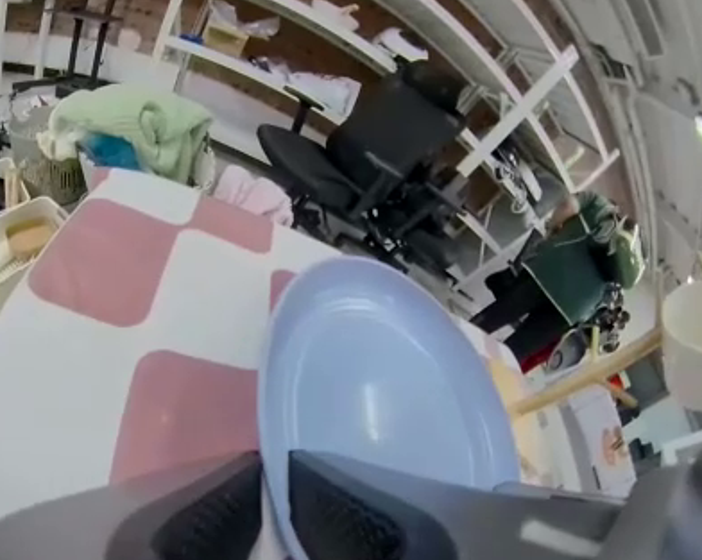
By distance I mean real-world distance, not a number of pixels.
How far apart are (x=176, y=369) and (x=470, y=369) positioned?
219 mm

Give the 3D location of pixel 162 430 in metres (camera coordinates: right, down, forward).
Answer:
(-0.073, 0.060, 0.078)

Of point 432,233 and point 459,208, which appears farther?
point 432,233

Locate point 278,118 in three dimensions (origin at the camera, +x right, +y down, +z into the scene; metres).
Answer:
(-0.489, -1.265, 1.923)

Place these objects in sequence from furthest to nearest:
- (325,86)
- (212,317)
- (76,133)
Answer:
(325,86), (76,133), (212,317)

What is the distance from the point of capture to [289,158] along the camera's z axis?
3.310 feet

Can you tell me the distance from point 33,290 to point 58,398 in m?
0.054

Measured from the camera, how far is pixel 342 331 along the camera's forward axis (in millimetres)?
166

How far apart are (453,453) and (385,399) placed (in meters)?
0.077

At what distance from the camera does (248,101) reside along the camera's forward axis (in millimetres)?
1783

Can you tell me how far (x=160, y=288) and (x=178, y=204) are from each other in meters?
0.076

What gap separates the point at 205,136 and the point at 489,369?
35.61 inches

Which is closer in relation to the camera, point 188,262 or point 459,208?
point 188,262

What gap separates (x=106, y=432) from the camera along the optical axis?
0.203 ft

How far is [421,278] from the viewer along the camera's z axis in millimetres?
2396

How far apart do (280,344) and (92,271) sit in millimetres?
105

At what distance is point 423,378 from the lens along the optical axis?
0.201 metres

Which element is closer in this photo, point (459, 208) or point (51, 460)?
point (51, 460)

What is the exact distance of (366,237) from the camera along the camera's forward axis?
196.9cm

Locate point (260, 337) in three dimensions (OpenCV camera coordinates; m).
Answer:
(-0.050, 0.032, 0.141)

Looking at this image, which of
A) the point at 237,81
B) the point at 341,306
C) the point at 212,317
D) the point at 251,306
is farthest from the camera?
the point at 237,81

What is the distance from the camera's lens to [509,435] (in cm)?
20.7

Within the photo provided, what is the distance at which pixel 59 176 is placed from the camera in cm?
56.5
